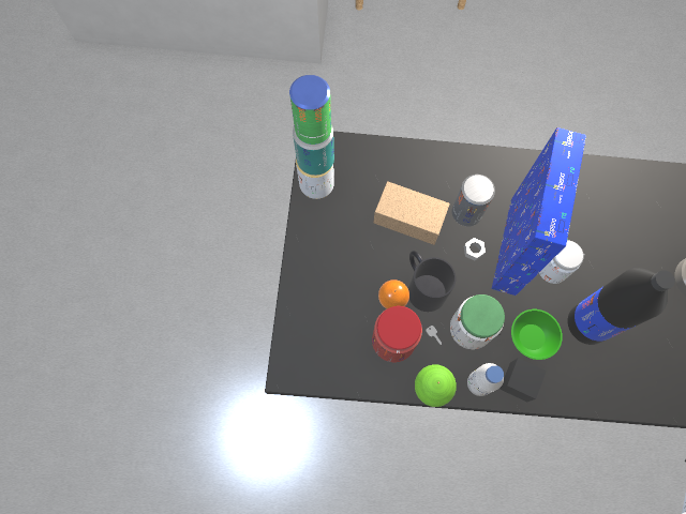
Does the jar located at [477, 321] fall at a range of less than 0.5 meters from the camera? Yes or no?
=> no
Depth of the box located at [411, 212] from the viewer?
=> 1.23 meters
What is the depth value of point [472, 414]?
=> 1.78 meters
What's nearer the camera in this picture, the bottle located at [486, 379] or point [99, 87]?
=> the bottle located at [486, 379]
